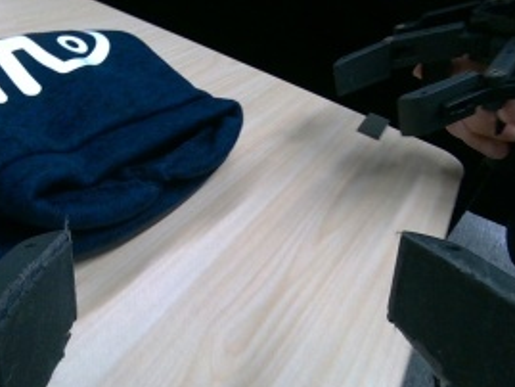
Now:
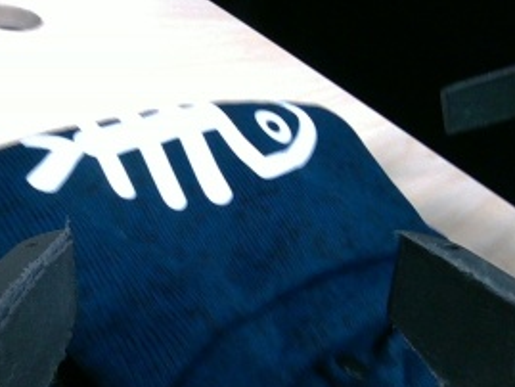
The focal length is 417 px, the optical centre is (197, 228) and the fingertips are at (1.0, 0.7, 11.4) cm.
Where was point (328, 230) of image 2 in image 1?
[114, 97]
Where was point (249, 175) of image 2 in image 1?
[52, 73]
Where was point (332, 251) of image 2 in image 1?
[118, 109]
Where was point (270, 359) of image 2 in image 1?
[75, 168]
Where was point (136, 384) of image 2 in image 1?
out of view
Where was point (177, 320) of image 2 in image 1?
[2, 150]
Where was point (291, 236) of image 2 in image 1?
[87, 104]
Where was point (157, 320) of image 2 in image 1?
out of view
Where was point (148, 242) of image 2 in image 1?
out of view
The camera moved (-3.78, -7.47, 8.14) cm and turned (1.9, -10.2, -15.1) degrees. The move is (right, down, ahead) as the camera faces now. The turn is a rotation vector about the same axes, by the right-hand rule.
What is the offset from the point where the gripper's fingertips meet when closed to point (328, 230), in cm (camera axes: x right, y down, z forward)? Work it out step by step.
Same point in image 1: (114, 97)
Lens distortion: small
With the camera's turn undone = (114, 97) rotated by (-1.9, 10.2, 15.1) degrees = (223, 106)
Disparity in y = 106 − 230 = -124 px
Pixels from centre = 106 − 228 = -122 px
Depth = (focal length × move down − pixels from centre × move ahead) ÷ disparity = (417 × (-7.47) − (-122) × 8.14) ÷ (-124) = (-3114.99 − (-993.08)) ÷ (-124) = -2121.91 ÷ (-124) = 17.1 cm
Right of the camera = (x − centre x) × depth ÷ focal length = (328 − 197) × 17.1 ÷ 417 = 5.4 cm
Down from the camera = (y − centre y) × depth ÷ focal length = (230 − 228) × 17.1 ÷ 417 = 0.1 cm
From the fingertips = (right, down, depth) − fingertips = (5.4, 0.1, 17.1) − (1.0, 0.7, 11.4) = (4.4, -0.6, 5.7) cm
Between the fingers? no
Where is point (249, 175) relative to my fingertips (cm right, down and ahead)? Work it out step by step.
Same point in image 1: (52, 73)
Lens distortion: small
With the camera's turn undone = (52, 73) rotated by (-1.9, 10.2, 15.1) degrees = (172, 72)
Disparity in y = 72 − 175 = -103 px
Pixels from centre = 72 − 228 = -156 px
Depth = (focal length × move down − pixels from centre × move ahead) ÷ disparity = (417 × (-7.47) − (-156) × 8.14) ÷ (-103) = (-3114.99 − (-1269.84)) ÷ (-103) = -1845.15 ÷ (-103) = 17.9 cm
Right of the camera = (x − centre x) × depth ÷ focal length = (249 − 197) × 17.9 ÷ 417 = 2.2 cm
Down from the camera = (y − centre y) × depth ÷ focal length = (175 − 228) × 17.9 ÷ 417 = -2.3 cm
From the fingertips = (right, down, depth) − fingertips = (2.2, -2.3, 17.9) − (1.0, 0.7, 11.4) = (1.2, -3.0, 6.5) cm
Between the fingers? no
